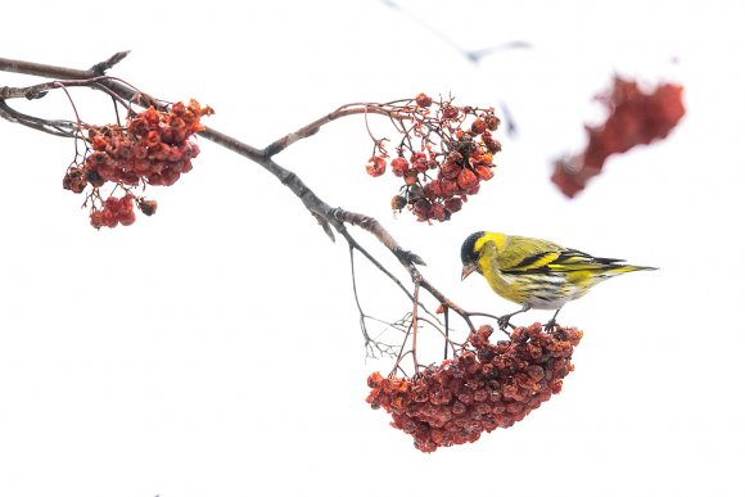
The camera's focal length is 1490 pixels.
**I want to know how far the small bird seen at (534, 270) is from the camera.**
102.8 centimetres

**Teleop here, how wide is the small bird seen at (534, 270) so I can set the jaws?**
4.7 centimetres

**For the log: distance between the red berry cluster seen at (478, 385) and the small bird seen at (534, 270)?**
26.9 centimetres

